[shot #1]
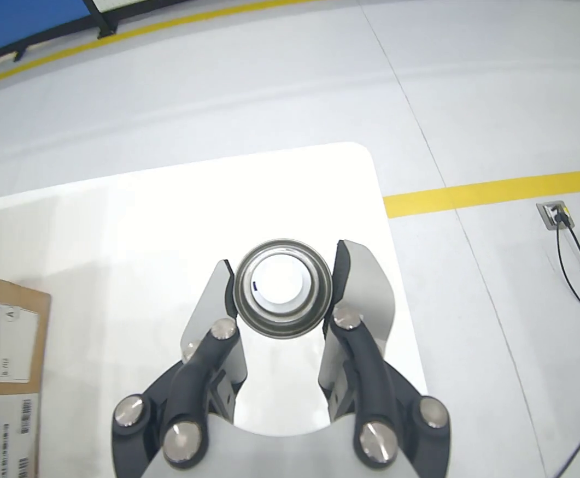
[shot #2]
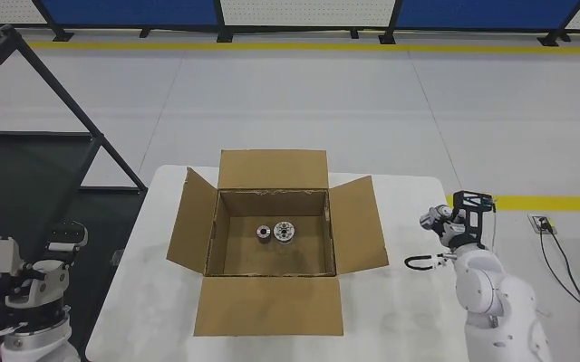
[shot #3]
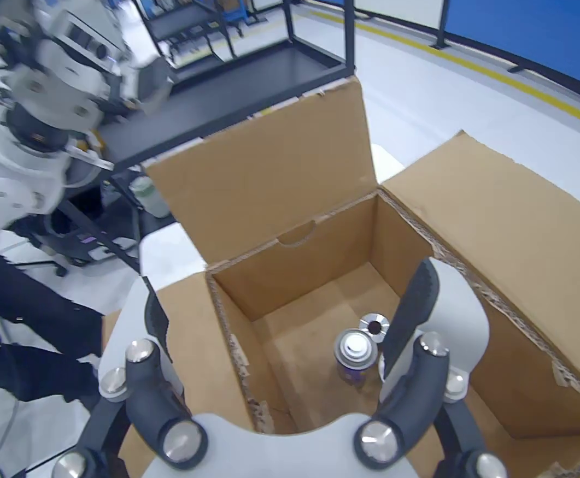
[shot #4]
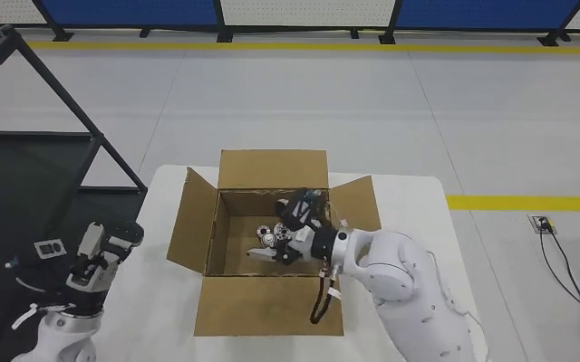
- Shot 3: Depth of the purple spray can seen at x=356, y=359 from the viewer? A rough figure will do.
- 0.26 meters
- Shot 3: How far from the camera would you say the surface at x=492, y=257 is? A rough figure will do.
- 0.24 meters
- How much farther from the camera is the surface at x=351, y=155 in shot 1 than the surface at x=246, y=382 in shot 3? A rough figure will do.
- 0.11 meters
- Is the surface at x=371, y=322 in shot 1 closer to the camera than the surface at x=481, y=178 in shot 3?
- Yep
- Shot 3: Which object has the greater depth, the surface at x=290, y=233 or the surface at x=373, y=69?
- The surface at x=373, y=69
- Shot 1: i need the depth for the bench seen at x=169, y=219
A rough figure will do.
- 0.32 meters
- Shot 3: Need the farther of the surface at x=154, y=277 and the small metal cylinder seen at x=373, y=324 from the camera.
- The surface at x=154, y=277
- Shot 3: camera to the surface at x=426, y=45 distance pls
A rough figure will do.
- 2.49 meters
